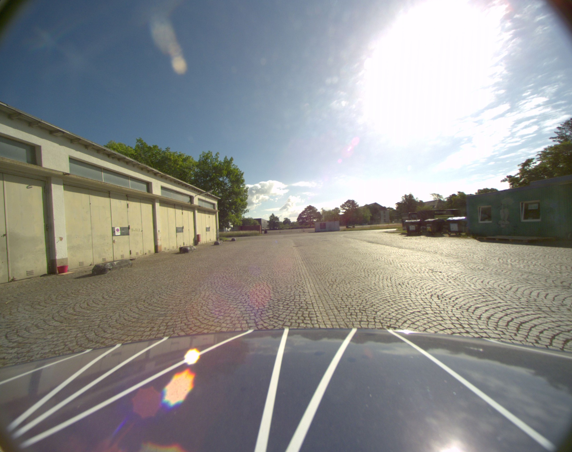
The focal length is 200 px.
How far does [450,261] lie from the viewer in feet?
25.7

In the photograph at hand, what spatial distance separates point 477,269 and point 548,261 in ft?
9.51

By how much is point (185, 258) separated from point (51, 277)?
16.9ft

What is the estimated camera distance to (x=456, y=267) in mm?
6606

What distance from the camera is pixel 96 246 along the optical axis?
9506 millimetres

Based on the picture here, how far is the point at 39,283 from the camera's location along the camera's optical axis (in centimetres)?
697

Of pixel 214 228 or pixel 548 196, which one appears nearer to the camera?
pixel 548 196

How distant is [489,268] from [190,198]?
20.9 meters

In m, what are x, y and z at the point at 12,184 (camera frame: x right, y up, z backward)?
(-9.16, 1.46, -6.70)

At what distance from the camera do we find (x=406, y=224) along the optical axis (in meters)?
20.1

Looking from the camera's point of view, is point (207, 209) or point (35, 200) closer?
point (35, 200)

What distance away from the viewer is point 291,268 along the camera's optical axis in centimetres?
792

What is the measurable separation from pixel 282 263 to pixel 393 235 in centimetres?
1673

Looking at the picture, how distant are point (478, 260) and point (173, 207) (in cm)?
1840

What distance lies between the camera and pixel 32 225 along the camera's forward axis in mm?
7179

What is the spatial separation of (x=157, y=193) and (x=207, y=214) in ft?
29.3

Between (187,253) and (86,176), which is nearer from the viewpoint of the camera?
(86,176)

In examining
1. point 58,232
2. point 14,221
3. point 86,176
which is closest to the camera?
point 14,221

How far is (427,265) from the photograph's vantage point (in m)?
7.31

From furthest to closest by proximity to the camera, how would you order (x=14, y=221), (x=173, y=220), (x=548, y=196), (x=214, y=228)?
1. (x=214, y=228)
2. (x=173, y=220)
3. (x=548, y=196)
4. (x=14, y=221)

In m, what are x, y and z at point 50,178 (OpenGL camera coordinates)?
(-8.98, 1.87, -7.63)

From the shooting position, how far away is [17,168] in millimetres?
6509

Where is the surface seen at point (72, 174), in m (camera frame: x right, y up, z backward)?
(-9.21, 2.29, -8.62)
